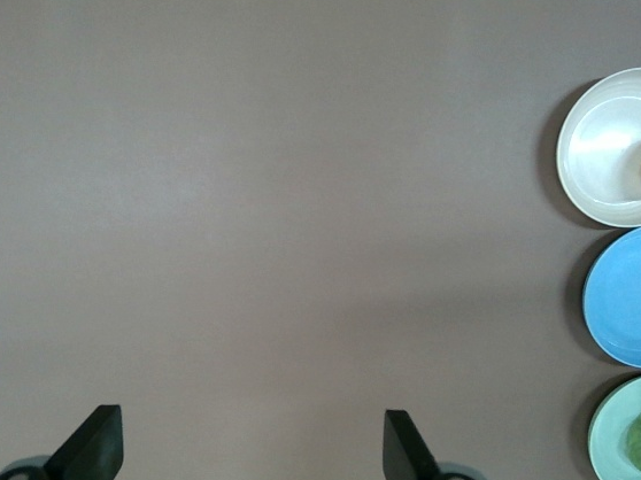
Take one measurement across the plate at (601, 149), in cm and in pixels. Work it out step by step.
Actual size ≈ 18.2 cm
Opposite edges: (601, 80), (601, 222)
Size in pixels = 222 − 80 = 142 px
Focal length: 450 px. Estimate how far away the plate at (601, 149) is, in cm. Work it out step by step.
Depth = focal length × actual size ÷ size in pixels = 450 × 18.2 ÷ 142 = 57.7 cm
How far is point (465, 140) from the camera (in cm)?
58.8
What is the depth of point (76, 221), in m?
0.61
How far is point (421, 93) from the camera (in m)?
0.58
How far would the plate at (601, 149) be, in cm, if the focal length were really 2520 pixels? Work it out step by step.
Depth = focal length × actual size ÷ size in pixels = 2520 × 18.2 ÷ 142 = 323.0 cm
